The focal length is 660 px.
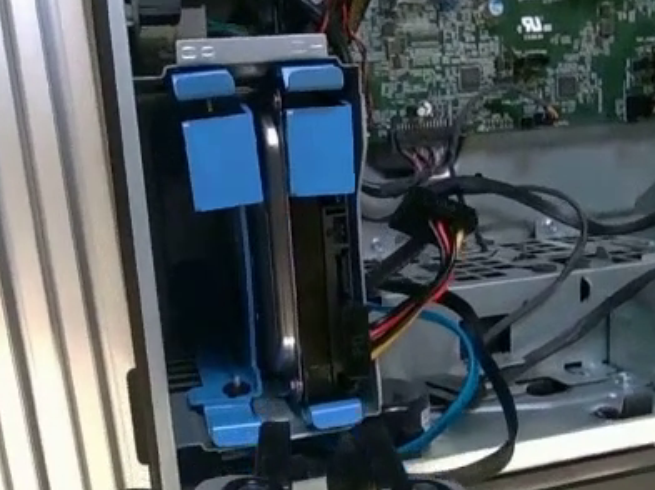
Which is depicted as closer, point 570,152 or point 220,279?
point 220,279

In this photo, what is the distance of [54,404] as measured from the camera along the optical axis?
1.140 ft

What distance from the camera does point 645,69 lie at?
15.22 inches

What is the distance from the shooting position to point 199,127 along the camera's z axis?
188mm

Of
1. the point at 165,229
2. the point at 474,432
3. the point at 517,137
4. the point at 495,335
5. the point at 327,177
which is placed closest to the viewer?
the point at 327,177

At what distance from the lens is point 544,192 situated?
0.39 meters

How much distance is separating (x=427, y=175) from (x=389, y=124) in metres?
0.03

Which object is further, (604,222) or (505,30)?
(604,222)

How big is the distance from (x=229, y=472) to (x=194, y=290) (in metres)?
0.15

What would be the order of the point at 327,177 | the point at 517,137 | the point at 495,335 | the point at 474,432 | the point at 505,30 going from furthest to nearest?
the point at 517,137 → the point at 505,30 → the point at 495,335 → the point at 474,432 → the point at 327,177

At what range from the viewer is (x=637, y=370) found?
0.29 m

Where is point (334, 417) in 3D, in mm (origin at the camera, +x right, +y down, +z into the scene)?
(2, 54, 207)

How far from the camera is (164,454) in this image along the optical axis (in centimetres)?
18.7

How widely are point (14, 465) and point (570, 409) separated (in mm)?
286

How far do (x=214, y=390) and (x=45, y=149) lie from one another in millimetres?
175

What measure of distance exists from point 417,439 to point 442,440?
0.034 feet

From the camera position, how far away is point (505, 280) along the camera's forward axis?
29.0 centimetres

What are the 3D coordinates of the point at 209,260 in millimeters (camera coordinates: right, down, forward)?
(-62, 8, 341)

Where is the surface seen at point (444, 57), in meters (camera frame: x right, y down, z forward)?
(0.061, -0.098, 0.353)

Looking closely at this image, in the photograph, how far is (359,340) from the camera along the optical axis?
205 millimetres

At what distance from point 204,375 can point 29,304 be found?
0.469 ft

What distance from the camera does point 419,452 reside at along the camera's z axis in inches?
8.45

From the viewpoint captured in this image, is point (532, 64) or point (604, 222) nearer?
point (532, 64)
